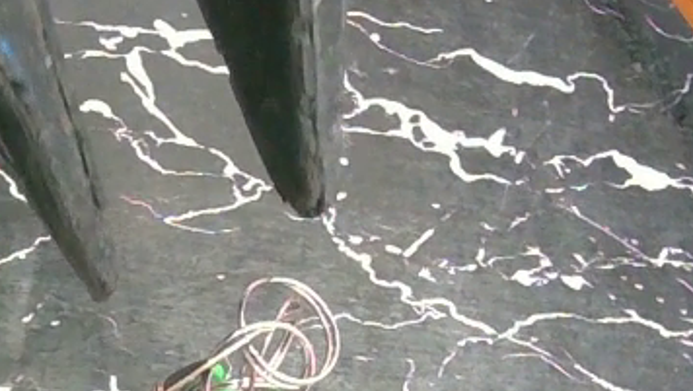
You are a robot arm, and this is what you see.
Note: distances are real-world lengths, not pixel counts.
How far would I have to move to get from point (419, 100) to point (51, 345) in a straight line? 17.8 centimeters.
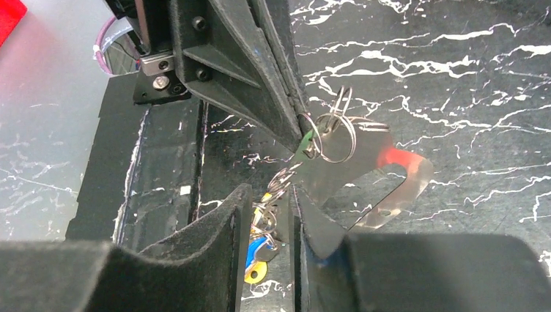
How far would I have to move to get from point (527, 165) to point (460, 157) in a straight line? 5.0 centimeters.
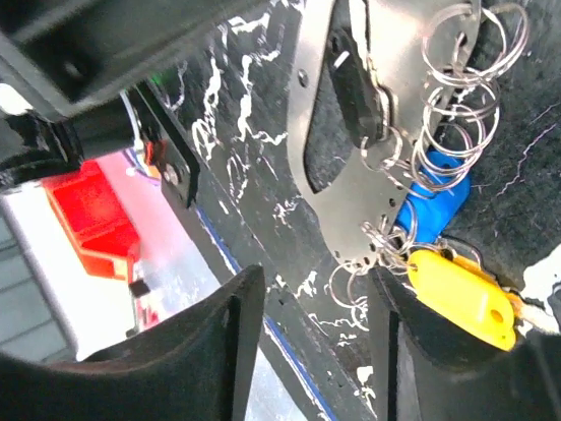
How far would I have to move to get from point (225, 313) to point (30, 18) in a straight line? 9.3 centimeters.
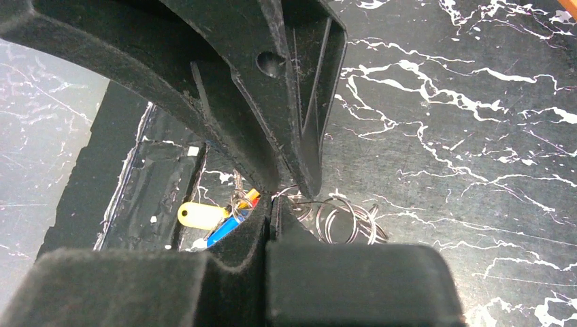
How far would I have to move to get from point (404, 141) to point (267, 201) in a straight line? 20.3 centimeters.
